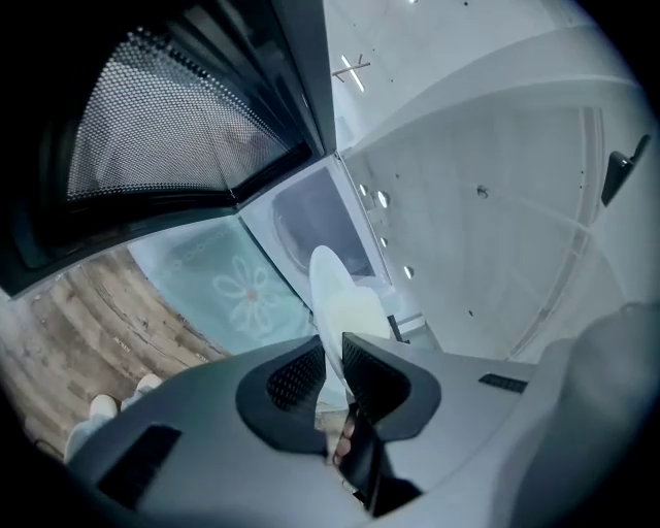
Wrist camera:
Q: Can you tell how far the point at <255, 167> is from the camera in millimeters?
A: 189
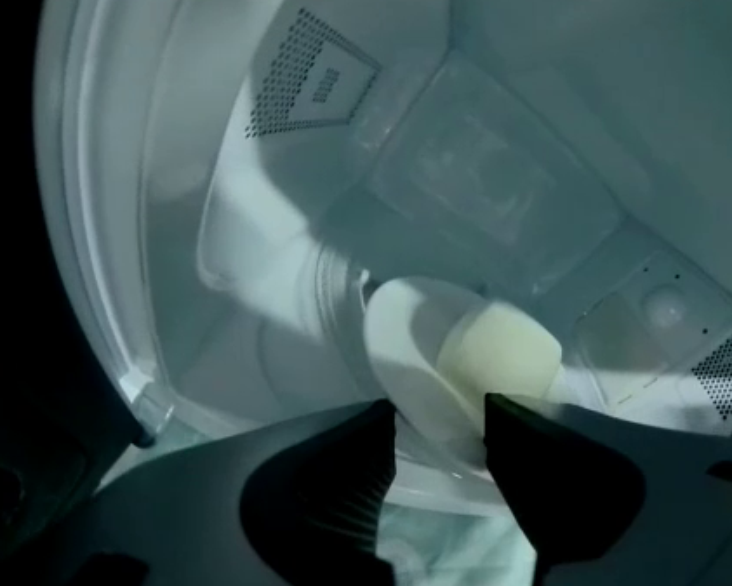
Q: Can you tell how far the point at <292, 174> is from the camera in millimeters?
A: 154
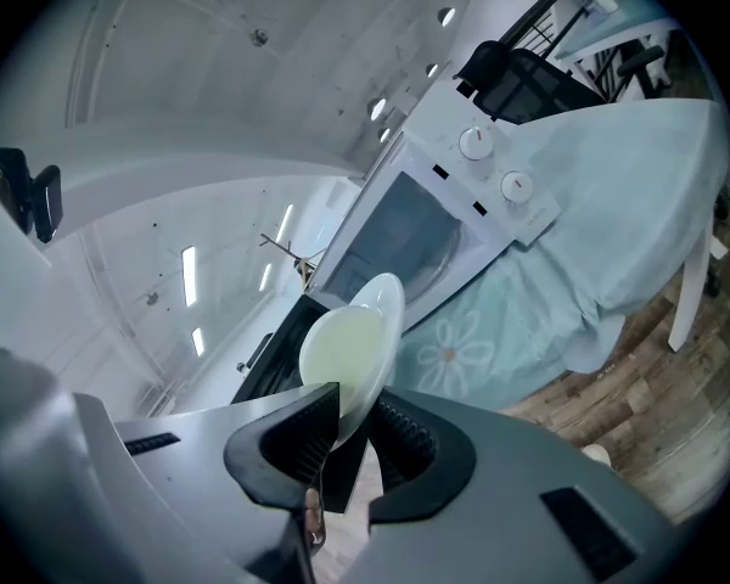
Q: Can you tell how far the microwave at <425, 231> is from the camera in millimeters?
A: 283
